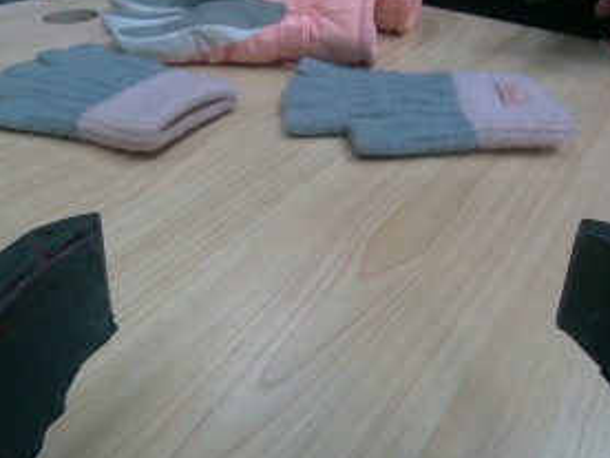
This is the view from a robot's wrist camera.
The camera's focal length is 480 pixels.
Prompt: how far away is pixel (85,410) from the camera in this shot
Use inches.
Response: The z-distance from the camera to pixel (85,410) is 5.4in.

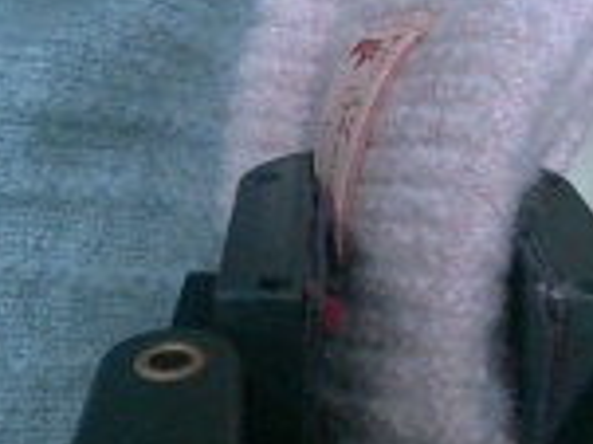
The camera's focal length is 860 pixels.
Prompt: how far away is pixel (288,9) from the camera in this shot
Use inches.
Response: The z-distance from the camera to pixel (288,9) is 4.8in.

